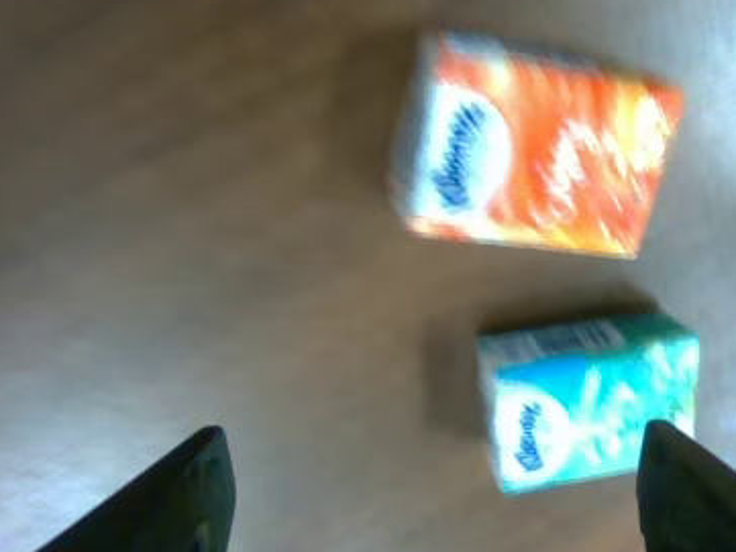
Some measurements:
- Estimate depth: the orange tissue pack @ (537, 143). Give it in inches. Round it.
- about 7 in
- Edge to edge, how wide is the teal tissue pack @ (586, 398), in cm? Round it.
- about 8 cm
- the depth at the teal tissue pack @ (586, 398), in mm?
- about 222 mm
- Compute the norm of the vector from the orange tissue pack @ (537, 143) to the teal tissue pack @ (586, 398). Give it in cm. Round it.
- about 9 cm
